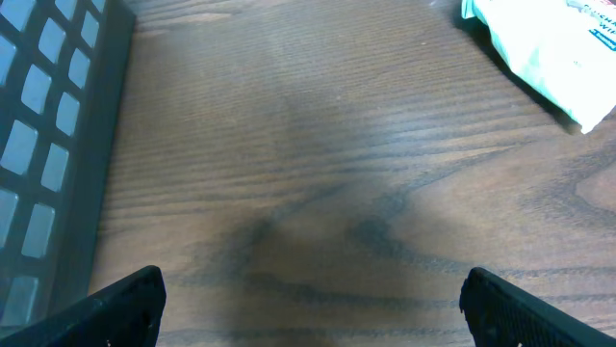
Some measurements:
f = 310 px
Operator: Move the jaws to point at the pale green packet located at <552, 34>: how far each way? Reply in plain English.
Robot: Needs 14.2 centimetres to the right and 6.6 centimetres up to point at the pale green packet located at <552, 34>.
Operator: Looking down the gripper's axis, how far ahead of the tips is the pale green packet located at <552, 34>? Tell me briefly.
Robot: Roughly 12.7 centimetres ahead of the tips.
